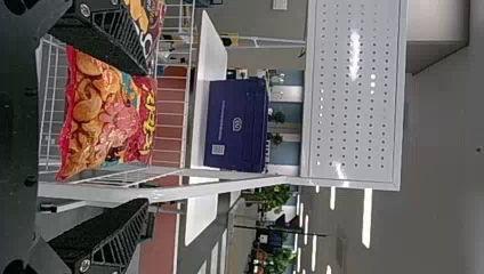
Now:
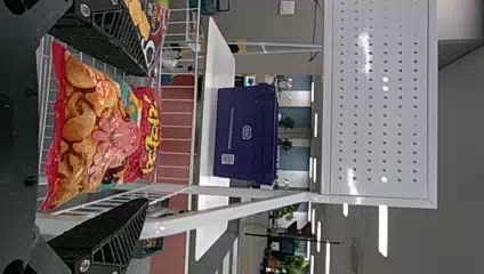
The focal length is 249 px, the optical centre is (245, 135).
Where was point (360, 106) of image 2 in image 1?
[337, 99]
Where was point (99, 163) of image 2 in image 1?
[104, 142]
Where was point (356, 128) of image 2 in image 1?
[333, 119]
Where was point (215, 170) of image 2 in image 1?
[205, 160]
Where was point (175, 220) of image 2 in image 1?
[170, 189]
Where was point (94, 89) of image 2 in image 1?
[100, 76]
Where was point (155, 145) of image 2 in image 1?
[152, 130]
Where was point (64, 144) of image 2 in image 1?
[74, 124]
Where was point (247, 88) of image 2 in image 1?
[238, 81]
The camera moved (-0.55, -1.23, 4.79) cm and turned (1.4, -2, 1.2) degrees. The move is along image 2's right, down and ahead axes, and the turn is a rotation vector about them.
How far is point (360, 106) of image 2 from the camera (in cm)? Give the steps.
Same point in image 1: (337, 99)
Lens distortion: small
With the camera's turn undone = (337, 99) rotated by (-1.4, 2, -1.2) degrees = (346, 103)
Disparity in x = 346 - 360 = -14 px
Pixels from centre = 346 - 245 = 101 px
Depth = (focal length · move right - pixels from centre · move ahead) / disparity = (249 · (-0.55) - 101 · 4.79) / (-14) = (-136.95 - 483.79) / (-14) = -620.74 / (-14) = 44.3 cm
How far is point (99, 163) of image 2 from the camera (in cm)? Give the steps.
Same point in image 1: (104, 142)
Lens distortion: small
With the camera's turn undone = (104, 142) rotated by (-1.4, 2, -1.2) degrees = (115, 151)
Disparity in x = 115 - 99 = 16 px
Pixels from centre = 115 - 245 = -130 px
Depth = (focal length · move right - pixels from centre · move ahead) / disparity = (249 · (-0.55) - (-130) · 4.79) / 16 = (-136.95 - (-622.7)) / 16 = 485.75 / 16 = 30.4 cm
